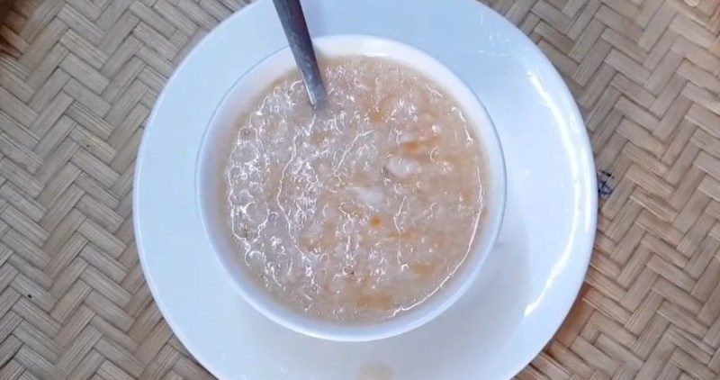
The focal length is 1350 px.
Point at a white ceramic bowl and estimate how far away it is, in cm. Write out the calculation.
Pixel: (226, 138)
Opposite edges: (199, 165), (504, 208)
Size in the image = √((504 − 199)² + (208 − 165)²) = 308 px
Physical size ≈ 12.5 cm
Depth = focal length × physical size / size in the image = 1350 × 12.5 / 308 = 54.8 cm
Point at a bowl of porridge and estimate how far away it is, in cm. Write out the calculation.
Pixel: (351, 189)
Opposite edges: (202, 213), (502, 165)
Size in the image = √((502 − 202)² + (213 − 165)²) = 304 px
Physical size ≈ 12.4 cm
Depth = focal length × physical size / size in the image = 1350 × 12.4 / 304 = 55.1 cm
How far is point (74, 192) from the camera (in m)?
0.621
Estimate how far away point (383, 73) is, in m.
0.561
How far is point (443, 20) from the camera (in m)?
0.580
